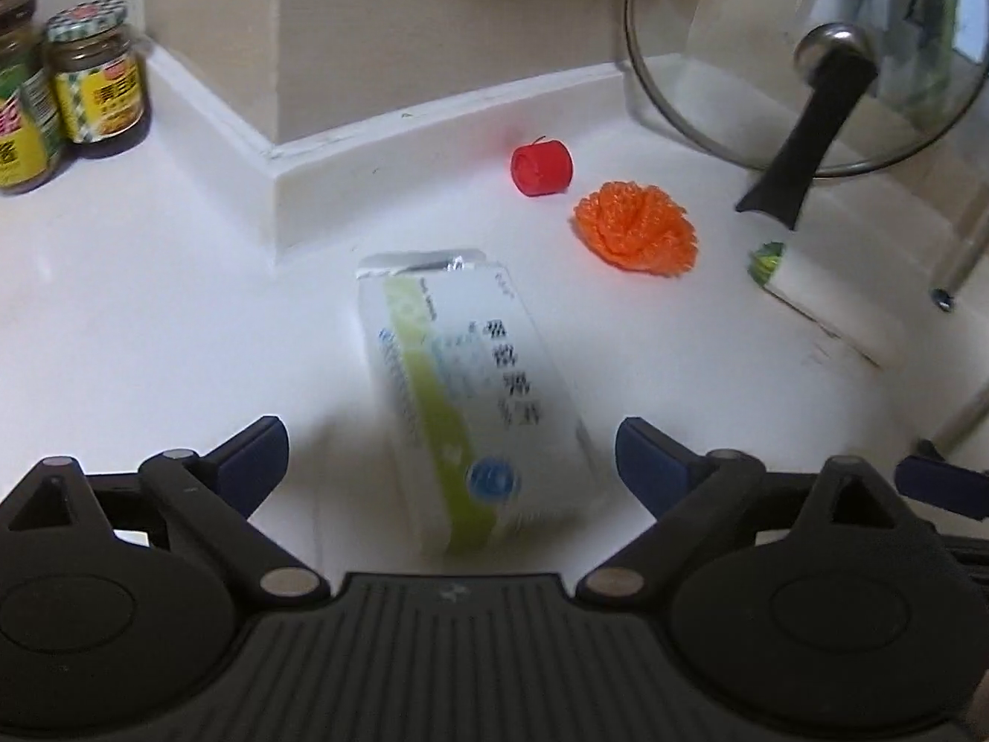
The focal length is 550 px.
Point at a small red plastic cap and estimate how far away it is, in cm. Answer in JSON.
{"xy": [539, 168], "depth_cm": 34.0}
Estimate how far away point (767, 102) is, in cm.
47.1
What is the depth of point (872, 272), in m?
0.374
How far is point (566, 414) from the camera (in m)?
0.206
